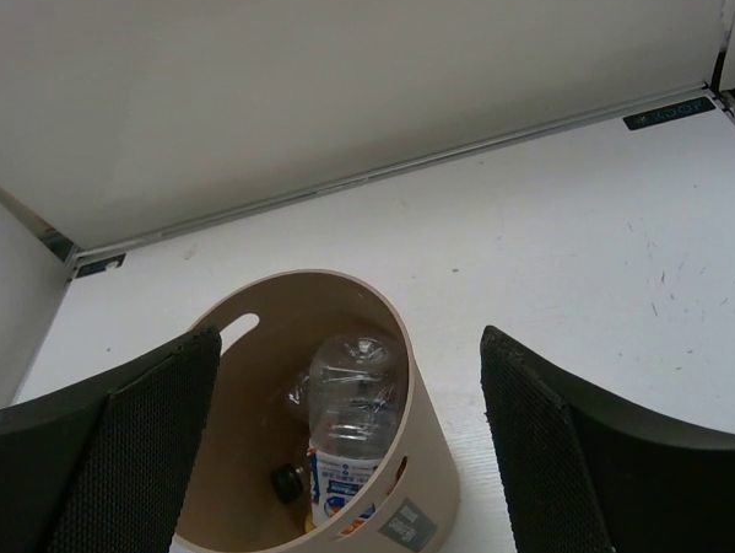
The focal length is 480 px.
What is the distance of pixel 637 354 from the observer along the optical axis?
1.585ft

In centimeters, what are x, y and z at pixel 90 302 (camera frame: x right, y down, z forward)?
(-49.0, 4.7, 84.3)

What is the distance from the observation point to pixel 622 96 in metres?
0.718

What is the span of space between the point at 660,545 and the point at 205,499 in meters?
0.333

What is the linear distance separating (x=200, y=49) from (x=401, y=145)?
0.326 m

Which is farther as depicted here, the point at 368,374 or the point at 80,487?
the point at 368,374

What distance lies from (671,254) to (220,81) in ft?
2.080

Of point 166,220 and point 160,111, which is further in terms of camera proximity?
point 166,220

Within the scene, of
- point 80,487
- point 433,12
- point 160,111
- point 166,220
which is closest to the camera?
point 80,487

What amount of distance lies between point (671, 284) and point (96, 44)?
784 mm

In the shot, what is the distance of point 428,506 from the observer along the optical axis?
34.9 centimetres

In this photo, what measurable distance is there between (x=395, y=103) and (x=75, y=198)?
60.0 cm

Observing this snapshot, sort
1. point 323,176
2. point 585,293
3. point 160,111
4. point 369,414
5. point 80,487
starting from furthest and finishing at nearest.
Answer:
1. point 323,176
2. point 160,111
3. point 585,293
4. point 369,414
5. point 80,487

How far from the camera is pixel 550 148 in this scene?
0.707m

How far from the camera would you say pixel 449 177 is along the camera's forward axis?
0.737 meters

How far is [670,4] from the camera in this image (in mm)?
619

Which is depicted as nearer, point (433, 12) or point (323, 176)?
point (433, 12)

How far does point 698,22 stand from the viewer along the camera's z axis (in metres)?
0.638

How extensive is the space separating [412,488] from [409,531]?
5.5 cm

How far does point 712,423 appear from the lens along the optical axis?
425 millimetres

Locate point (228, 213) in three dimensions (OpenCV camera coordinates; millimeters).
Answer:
(-251, -114, 871)

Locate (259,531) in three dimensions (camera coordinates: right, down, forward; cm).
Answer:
(-8.5, 19.9, 37.1)

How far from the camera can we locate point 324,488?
0.343m
